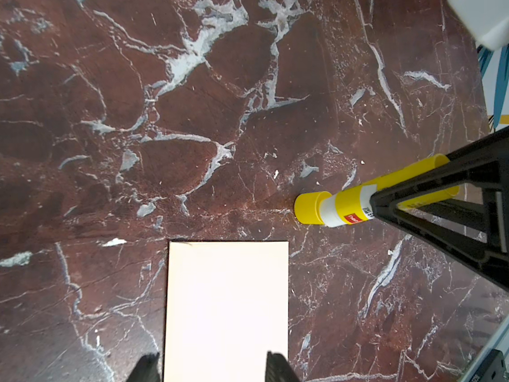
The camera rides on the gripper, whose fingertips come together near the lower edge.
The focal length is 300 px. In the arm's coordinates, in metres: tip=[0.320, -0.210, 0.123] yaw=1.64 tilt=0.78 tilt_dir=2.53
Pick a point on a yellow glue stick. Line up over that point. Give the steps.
Yellow glue stick: pixel (320, 209)
Where the gripper would land: (118, 302)
Gap right in the image ≈ 0.154 m
Gap up in the image ≈ 0.055 m
Image right, in the arm's axes = (cos(yaw), sin(yaw)) = (cos(1.64), sin(1.64)) = (-0.069, 0.998)
Image up, in the arm's axes = (-sin(yaw), cos(yaw)) = (-0.998, -0.069)
Move = gap right × image right + gap up × image up = 0.154 × (-0.069, 0.998) + 0.055 × (-0.998, -0.069) = (-0.066, 0.150) m
Target = tip + move = (0.320, -0.210) + (-0.066, 0.150) = (0.254, -0.060) m
Length of the move = √((-0.066)² + 0.150²) = 0.164 m
Lined up already (within 0.02 m)? 0.164 ≥ 0.02, so no
